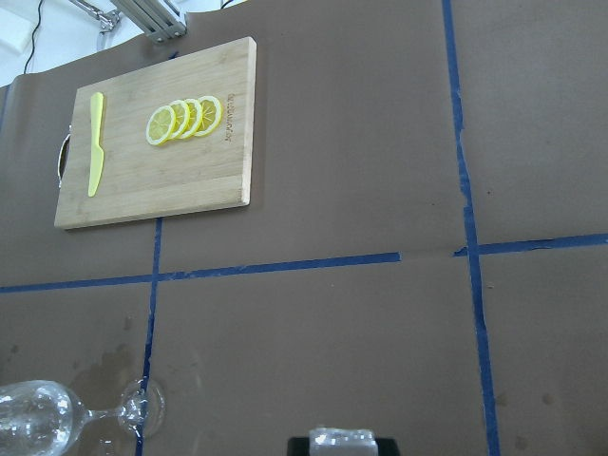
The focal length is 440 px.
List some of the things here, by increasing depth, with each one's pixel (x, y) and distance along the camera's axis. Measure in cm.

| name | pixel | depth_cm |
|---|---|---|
| clear wine glass | [38, 417] | 39.0 |
| lemon slice | [212, 108] | 58.9 |
| lemon slice | [195, 107] | 59.5 |
| lemon slice | [181, 110] | 60.0 |
| lemon slice | [161, 125] | 61.5 |
| wooden cutting board | [140, 180] | 61.5 |
| yellow knife | [97, 99] | 68.7 |

